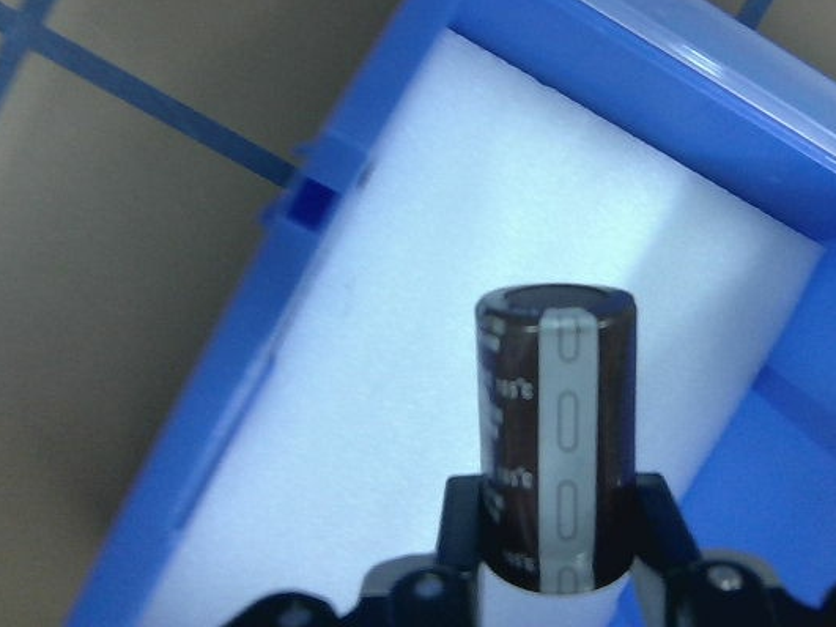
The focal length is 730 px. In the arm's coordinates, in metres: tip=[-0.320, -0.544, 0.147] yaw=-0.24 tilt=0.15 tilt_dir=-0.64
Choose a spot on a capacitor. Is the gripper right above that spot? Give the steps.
Capacitor: pixel (556, 342)
Going straight down, the gripper lands at: (554, 517)
Gap right in the picture: about -0.005 m
Gap up in the picture: about 0.047 m
Picture right, in the arm's axes = (cos(yaw), sin(yaw)) = (cos(-0.24), sin(-0.24)) = (0.971, -0.238)
Picture up, in the arm's axes = (-sin(yaw), cos(yaw)) = (0.238, 0.971)
Move = gap right * picture right + gap up * picture up = -0.005 * (0.971, -0.238) + 0.047 * (0.238, 0.971) = (0.006, 0.047) m
Goal = tip + move = (-0.320, -0.544) + (0.006, 0.047) = (-0.314, -0.497) m
Length of the move = sqrt(0.006^2 + 0.047^2) = 0.047 m
Lined up (within 0.02 m)? 0.047 >= 0.02, so no
